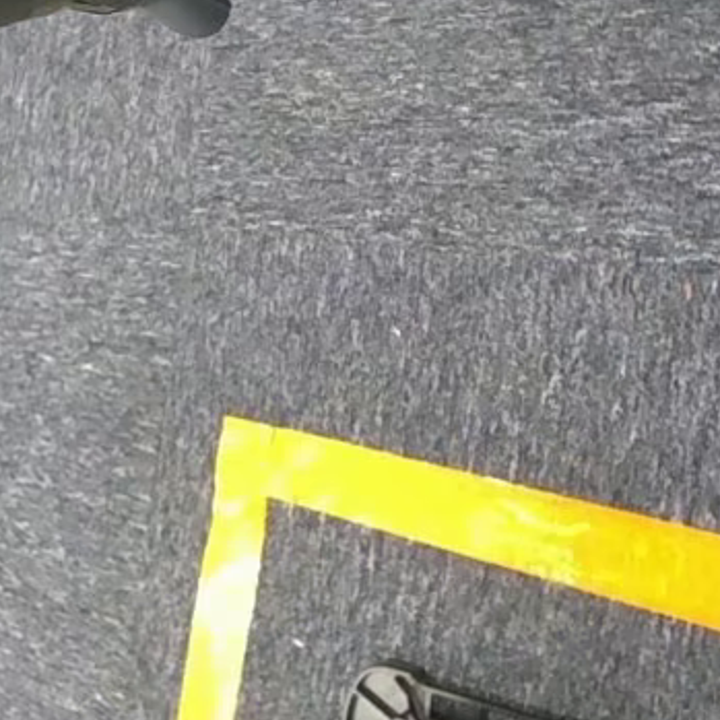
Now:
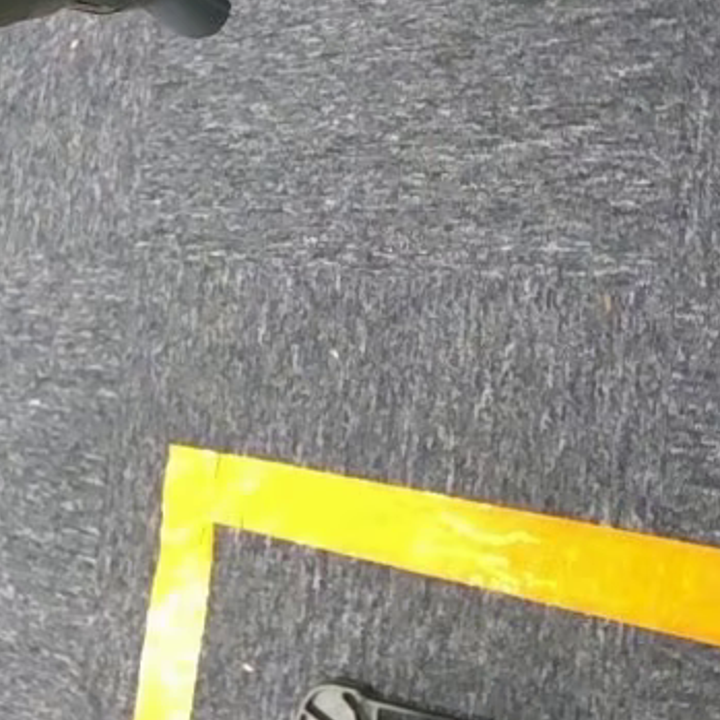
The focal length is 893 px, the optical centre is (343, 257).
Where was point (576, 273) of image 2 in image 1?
[655, 259]
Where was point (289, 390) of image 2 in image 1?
[348, 367]
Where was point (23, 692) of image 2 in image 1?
[73, 652]
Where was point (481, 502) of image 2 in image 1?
[545, 491]
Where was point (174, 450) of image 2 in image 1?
[228, 422]
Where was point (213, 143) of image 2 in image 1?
[274, 109]
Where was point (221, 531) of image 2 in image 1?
[275, 505]
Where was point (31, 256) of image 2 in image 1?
[87, 219]
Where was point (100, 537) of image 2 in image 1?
[151, 504]
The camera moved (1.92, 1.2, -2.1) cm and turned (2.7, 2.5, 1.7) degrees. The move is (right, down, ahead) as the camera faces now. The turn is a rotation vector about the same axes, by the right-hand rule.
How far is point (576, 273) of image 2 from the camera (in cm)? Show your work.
Same point in image 1: (655, 259)
Lens distortion: small
With the camera's turn undone = (655, 259) rotated by (-2.7, -2.5, -1.7) degrees = (613, 292)
Disparity in x = 613 - 576 = 37 px
Pixels from centre = 613 - 343 = 270 px
Depth = (focal length * move right - pixels from centre * move ahead) / disparity = (893 * 1.92 - 270 * (-2.1)) / 37 = (1714.56 - (-567)) / 37 = 2281.56 / 37 = 61.7 cm
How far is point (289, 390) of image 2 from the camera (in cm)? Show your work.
Same point in image 1: (348, 367)
Lens distortion: small
With the camera's turn undone = (348, 367) rotated by (-2.7, -2.5, -1.7) degrees = (313, 410)
Disparity in x = 313 - 289 = 24 px
Pixels from centre = 313 - 343 = -30 px
Depth = (focal length * move right - pixels from centre * move ahead) / disparity = (893 * 1.92 - (-30) * (-2.1)) / 24 = (1714.56 - 63) / 24 = 1651.56 / 24 = 68.8 cm
